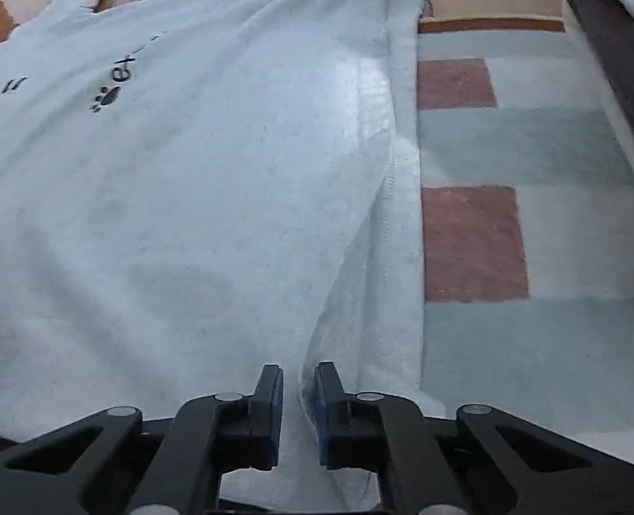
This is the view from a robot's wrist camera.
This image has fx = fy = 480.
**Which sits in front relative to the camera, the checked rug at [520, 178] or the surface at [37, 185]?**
the checked rug at [520, 178]

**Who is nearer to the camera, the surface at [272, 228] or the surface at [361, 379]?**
the surface at [361, 379]

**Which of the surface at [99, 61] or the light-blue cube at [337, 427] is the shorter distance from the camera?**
I'd need a view that shows the light-blue cube, and this one doesn't.

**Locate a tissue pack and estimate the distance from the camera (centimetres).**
I can't answer that: there isn't a tissue pack in the photo.

